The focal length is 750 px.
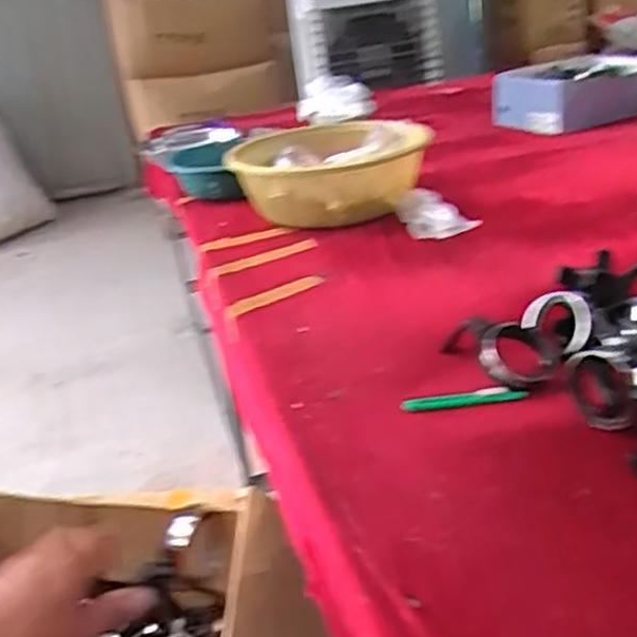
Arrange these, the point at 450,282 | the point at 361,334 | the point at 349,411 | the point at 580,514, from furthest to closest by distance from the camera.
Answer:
the point at 450,282 > the point at 361,334 > the point at 349,411 > the point at 580,514

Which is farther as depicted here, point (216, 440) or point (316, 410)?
point (216, 440)

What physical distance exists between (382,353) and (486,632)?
1.250 ft

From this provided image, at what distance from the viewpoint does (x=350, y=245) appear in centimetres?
119.3

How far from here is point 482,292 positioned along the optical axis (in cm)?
93.9

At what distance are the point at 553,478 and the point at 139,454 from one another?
4.838 ft

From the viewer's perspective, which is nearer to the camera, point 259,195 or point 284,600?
point 284,600

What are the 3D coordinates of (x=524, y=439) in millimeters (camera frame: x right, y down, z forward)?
(186, 108, 682)

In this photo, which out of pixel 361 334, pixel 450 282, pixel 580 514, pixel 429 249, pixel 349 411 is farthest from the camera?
pixel 429 249

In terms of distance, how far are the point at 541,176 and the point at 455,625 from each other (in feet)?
3.380

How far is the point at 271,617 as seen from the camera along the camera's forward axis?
105.2cm

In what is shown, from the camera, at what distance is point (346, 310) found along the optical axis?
95.7 cm

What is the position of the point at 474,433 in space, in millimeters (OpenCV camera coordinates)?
(145, 107, 703)

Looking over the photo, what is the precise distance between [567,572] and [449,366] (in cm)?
29.9

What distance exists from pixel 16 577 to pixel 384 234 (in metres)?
0.798

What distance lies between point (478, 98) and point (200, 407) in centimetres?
118.0

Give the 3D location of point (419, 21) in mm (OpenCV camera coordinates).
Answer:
(359, -1059, 2614)

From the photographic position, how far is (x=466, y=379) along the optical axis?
2.510 ft

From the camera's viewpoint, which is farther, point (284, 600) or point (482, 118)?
point (482, 118)

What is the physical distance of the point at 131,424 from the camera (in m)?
2.034

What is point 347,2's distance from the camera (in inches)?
99.40

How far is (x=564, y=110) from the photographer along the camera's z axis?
1.634 meters

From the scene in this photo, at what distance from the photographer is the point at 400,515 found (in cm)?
61.3
